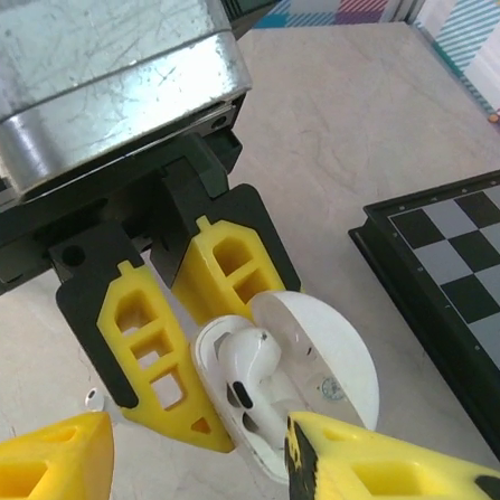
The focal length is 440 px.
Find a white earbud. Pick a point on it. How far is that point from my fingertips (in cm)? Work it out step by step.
Where the fingertips would meet: at (199, 435), depth ≈ 9.3 cm
White earbud: at (248, 355), depth ≈ 11.1 cm
Forward = object depth − fingertip depth = 11.1 − 9.3 = 1.8 cm
Right of the fingertips ≈ 1.3 cm
Down from the fingertips ≈ -1.4 cm
Total distance = √(forward² + right² + down²) = √(1.8² + 1.3² + (-1.4)²) = 2.6 cm
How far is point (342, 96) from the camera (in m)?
0.582
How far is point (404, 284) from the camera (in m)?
0.405
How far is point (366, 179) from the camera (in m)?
0.504
